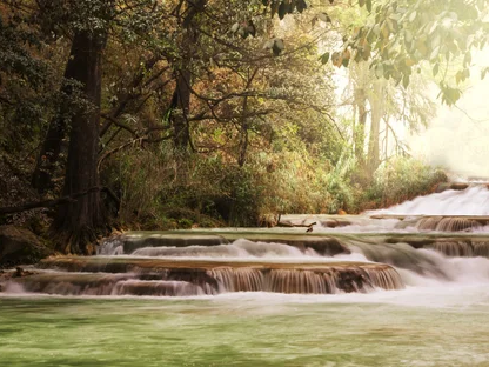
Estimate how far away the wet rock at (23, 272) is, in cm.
1346.9
